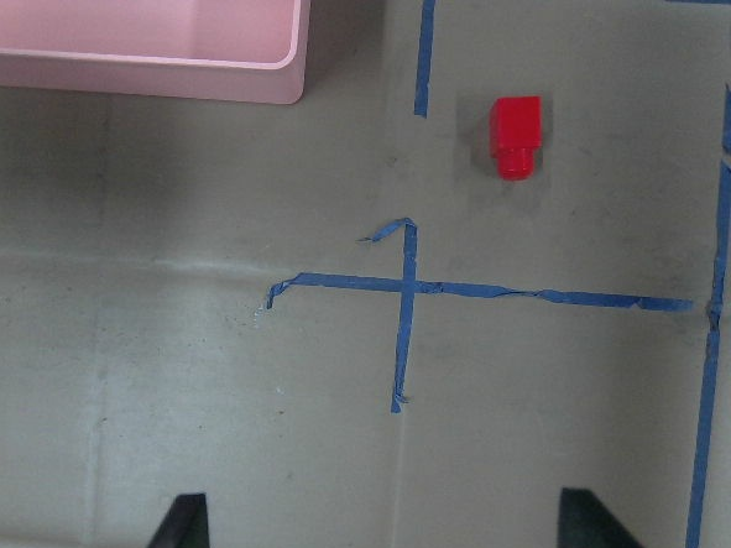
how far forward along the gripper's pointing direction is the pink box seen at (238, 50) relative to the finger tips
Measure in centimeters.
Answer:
33cm
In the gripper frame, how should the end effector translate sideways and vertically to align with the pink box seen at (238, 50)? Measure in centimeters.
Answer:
left: 9cm, up: 22cm
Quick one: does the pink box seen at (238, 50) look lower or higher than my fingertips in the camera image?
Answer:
higher
